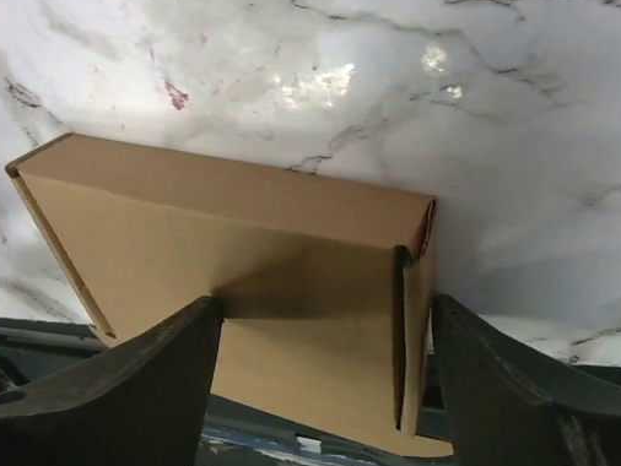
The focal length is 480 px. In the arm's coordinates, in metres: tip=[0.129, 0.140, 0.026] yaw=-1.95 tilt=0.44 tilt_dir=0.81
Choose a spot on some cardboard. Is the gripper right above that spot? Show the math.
Cardboard: at (318, 264)
Spot straight below the gripper: (324, 305)
Error right in the picture ≈ 0.004 m
Error up in the picture ≈ 0.027 m
Picture right, in the arm's axes = (cos(yaw), sin(yaw)) = (cos(-1.95), sin(-1.95)) = (-0.370, -0.929)
Picture up, in the arm's axes = (-sin(yaw), cos(yaw)) = (0.929, -0.370)
Move = error right * picture right + error up * picture up = 0.004 * (-0.370, -0.929) + 0.027 * (0.929, -0.370) = (0.024, -0.014) m
New position = tip + move = (0.129, 0.140) + (0.024, -0.014) = (0.153, 0.126) m
Distance to move = sqrt(0.024^2 + (-0.014)^2) = 0.028 m
Lined up (within 0.02 m)? 0.028 >= 0.02, so no
